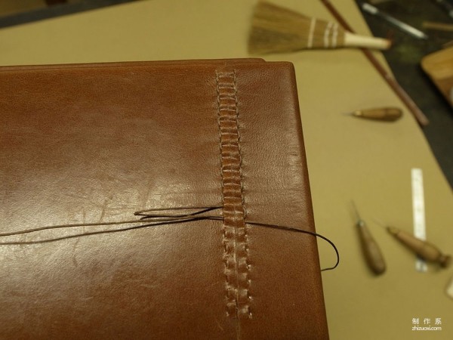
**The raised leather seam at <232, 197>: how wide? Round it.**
2 cm

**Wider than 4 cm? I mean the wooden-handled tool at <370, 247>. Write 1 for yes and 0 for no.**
0

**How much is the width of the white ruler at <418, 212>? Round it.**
2 cm

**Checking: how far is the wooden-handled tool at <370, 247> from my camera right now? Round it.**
92 cm

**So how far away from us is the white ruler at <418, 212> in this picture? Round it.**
97 cm

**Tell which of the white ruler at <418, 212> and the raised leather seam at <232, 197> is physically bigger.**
the raised leather seam

